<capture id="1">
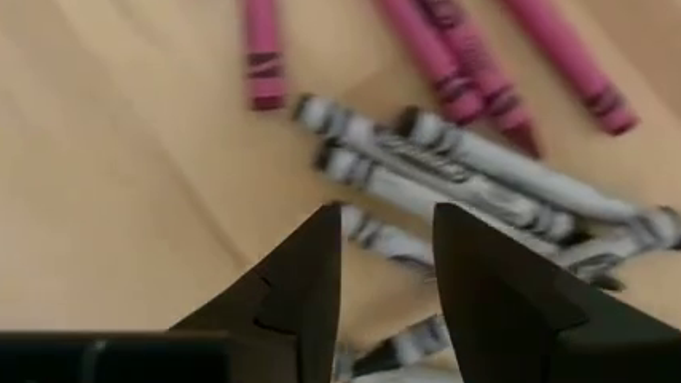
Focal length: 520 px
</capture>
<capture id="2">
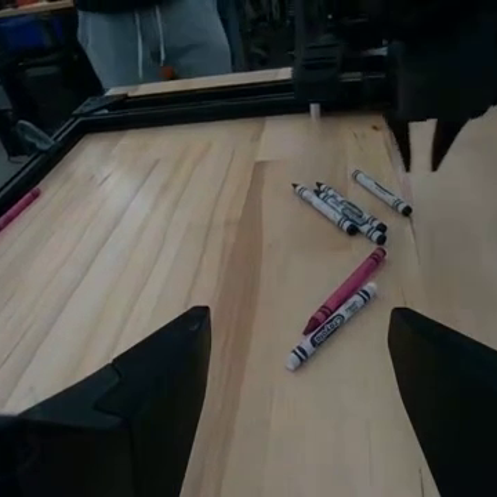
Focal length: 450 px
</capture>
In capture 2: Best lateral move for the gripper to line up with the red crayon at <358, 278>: right.
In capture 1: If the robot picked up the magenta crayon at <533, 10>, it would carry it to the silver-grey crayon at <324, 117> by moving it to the left in the frame.
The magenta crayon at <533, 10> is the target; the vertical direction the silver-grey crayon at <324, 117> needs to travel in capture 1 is up.
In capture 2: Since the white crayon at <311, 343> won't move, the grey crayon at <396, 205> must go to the left in the image to meet it.
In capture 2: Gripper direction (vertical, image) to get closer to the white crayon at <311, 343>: down.
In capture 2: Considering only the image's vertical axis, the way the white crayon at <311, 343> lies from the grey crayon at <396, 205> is down.
